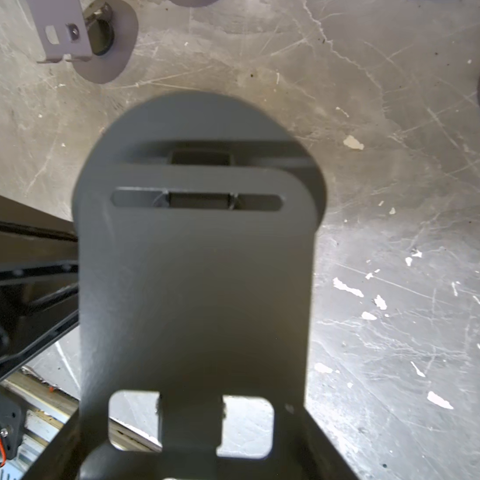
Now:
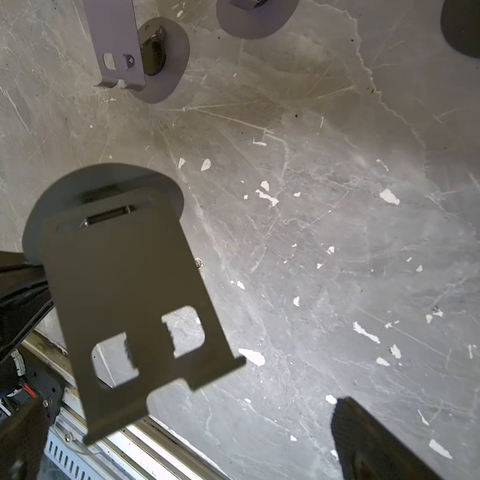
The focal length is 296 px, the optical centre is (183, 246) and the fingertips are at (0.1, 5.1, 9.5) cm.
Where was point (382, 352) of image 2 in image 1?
[366, 306]
